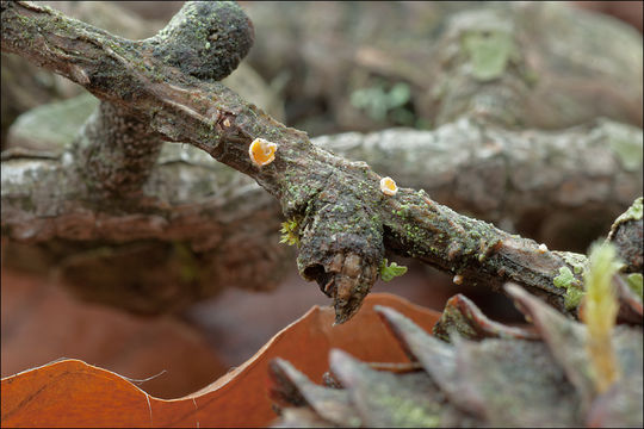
Q: The tiny green sprout near (601, 314) — depth?
A: About 6.1 centimetres.
Q: closer to camera: the point at (90, 171) or the knot on branch near (342, 244)?
A: The knot on branch near (342, 244).
Q: Find the depth of the point at (307, 346).
A: About 8.7 centimetres.
Q: What's the distance from my viewpoint to the point at (601, 355)?
A: About 6.1 centimetres.
Q: What's the distance to the point at (320, 179) from the camera position?
A: About 8.0 centimetres.
